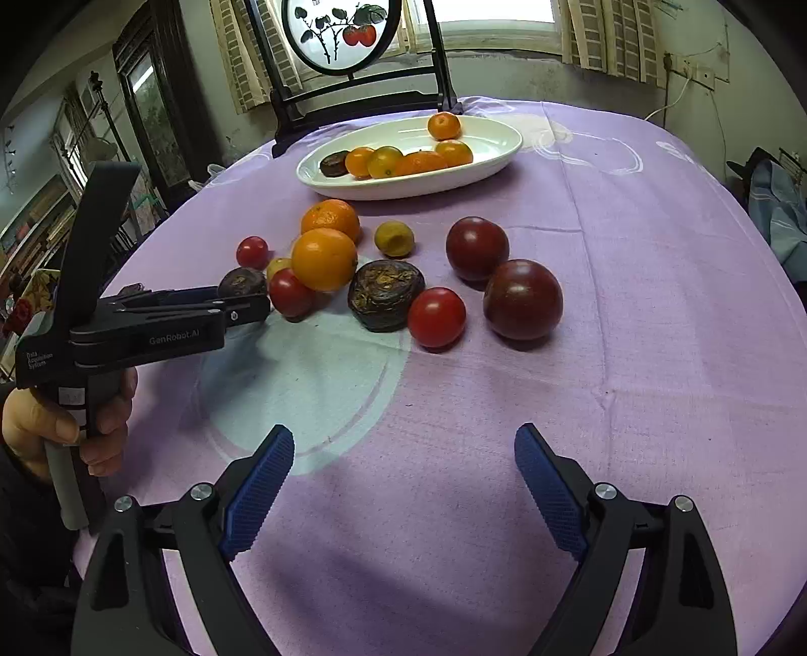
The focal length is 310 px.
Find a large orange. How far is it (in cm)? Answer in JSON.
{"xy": [323, 254], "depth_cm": 16.0}
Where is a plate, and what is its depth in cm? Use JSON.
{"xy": [494, 142], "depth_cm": 30.6}
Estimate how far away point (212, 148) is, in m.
1.170
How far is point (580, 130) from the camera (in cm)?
31.9
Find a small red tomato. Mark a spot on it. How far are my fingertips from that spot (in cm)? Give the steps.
Where the fingertips would meet: pixel (407, 429), depth ≈ 12.9 cm
Small red tomato: pixel (435, 320), depth ≈ 14.8 cm
Ahead = object depth - fingertip depth = 14.8 - 12.9 = 1.9 cm
Right of the fingertips ≈ 1.3 cm
Down from the fingertips ≈ -4.8 cm
Total distance = sqrt(ahead^2 + right^2 + down^2) = sqrt(1.9^2 + 1.3^2 + (-4.8)^2) = 5.3 cm
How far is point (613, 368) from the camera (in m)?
0.132
